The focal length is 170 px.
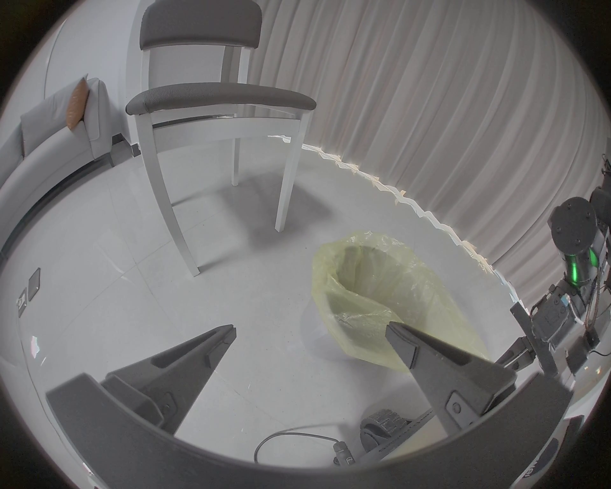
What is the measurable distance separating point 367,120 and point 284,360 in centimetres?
151.4

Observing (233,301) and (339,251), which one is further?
(233,301)

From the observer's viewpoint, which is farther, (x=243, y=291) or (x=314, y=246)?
(x=314, y=246)

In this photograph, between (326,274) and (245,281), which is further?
(245,281)

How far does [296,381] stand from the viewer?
1.072 ft

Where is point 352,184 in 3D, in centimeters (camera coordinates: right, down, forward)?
(32.6, -42.6, 109.5)

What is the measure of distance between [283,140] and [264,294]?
153.9cm

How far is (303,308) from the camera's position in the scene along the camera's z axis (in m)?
0.457

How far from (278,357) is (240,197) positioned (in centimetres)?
64.7

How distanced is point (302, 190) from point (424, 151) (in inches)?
38.63

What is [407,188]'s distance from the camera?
114.2 cm

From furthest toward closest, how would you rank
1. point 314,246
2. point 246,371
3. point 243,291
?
point 314,246 > point 243,291 > point 246,371

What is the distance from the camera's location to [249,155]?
1.032m

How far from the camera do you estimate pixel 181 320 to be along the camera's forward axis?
344 millimetres

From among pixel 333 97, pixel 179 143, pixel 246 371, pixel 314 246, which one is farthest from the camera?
pixel 333 97

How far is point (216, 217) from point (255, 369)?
53.9 centimetres

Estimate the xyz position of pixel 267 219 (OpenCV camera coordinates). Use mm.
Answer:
(-155, -105, 656)

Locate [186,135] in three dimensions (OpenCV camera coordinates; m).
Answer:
(-0.196, -0.181, 0.201)

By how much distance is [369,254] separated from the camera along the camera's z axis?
1.071ft

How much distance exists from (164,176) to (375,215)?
1220 millimetres

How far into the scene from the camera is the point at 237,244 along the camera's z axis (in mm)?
544

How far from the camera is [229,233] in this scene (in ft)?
1.844

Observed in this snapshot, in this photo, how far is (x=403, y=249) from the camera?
12.64 inches
